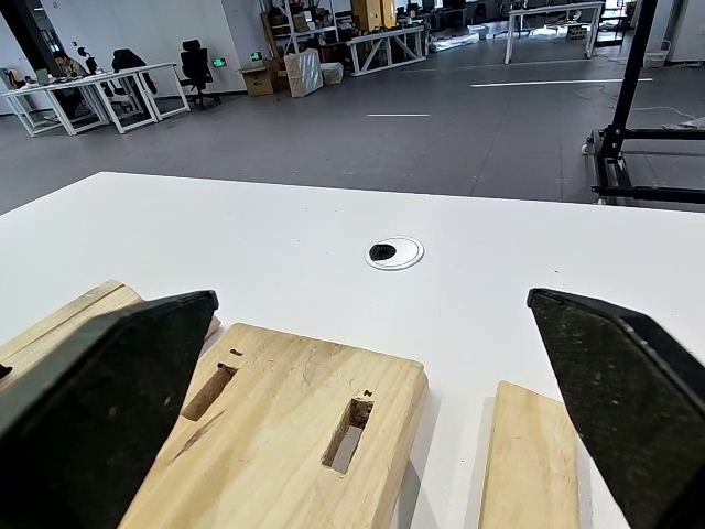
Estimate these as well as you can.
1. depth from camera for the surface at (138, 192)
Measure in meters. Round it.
~0.57 m
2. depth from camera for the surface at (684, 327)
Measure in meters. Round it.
~0.21 m
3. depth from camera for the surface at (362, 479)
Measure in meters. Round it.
~0.14 m
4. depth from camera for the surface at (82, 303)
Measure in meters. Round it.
~0.30 m
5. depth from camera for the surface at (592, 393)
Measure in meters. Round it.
~0.07 m
